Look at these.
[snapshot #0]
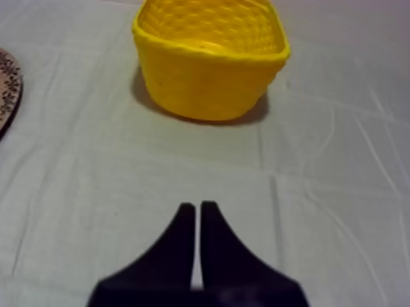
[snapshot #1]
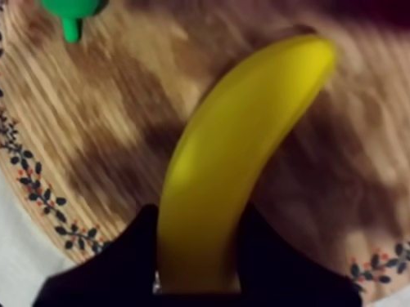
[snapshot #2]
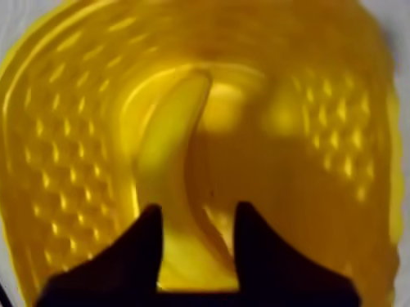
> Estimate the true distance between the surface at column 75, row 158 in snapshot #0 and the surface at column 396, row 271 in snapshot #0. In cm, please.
Roughly 37.6 cm.
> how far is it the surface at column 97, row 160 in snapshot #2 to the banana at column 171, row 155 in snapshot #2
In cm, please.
Close to 4.8 cm.
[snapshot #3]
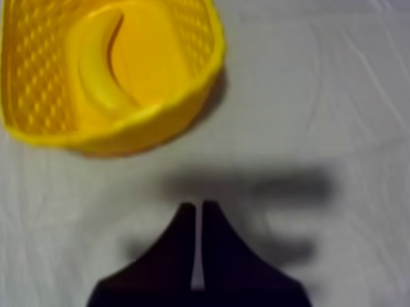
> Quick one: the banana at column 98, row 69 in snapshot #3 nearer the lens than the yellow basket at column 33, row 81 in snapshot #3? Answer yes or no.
No.
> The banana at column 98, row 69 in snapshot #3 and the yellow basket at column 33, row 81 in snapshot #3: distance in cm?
approx 7.3 cm
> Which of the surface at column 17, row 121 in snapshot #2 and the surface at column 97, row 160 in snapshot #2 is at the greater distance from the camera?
Farther: the surface at column 97, row 160 in snapshot #2
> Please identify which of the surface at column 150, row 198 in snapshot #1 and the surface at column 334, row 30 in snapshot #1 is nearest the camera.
The surface at column 334, row 30 in snapshot #1 is nearer.
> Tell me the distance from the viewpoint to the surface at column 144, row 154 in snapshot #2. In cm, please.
The camera is 20.9 cm from the surface at column 144, row 154 in snapshot #2.
